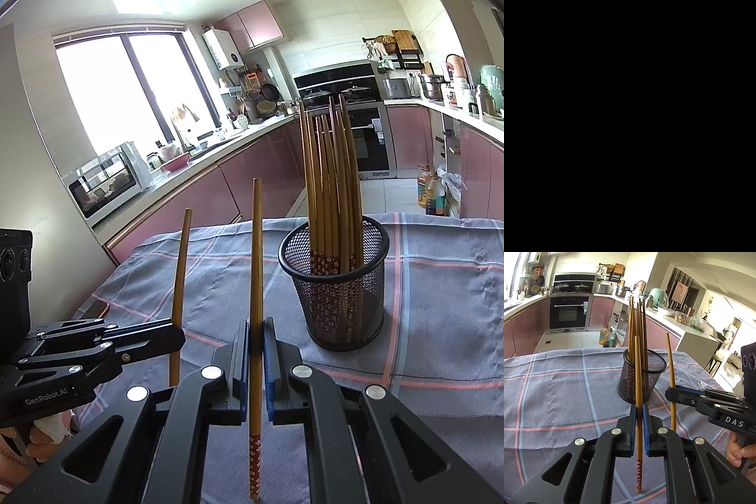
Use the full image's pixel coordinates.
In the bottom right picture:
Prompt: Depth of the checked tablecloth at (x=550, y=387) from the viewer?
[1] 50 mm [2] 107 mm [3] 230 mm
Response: [3]

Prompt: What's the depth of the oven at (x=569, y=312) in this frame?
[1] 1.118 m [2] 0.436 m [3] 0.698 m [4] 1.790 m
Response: [4]

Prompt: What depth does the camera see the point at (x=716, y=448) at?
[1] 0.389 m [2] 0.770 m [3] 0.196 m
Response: [3]

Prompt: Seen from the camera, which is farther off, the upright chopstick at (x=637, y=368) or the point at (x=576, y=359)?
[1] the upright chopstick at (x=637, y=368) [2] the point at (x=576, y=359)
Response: [2]

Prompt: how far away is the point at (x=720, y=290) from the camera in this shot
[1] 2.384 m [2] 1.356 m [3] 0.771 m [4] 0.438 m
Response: [1]

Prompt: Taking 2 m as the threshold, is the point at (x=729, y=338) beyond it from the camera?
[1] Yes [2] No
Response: [1]

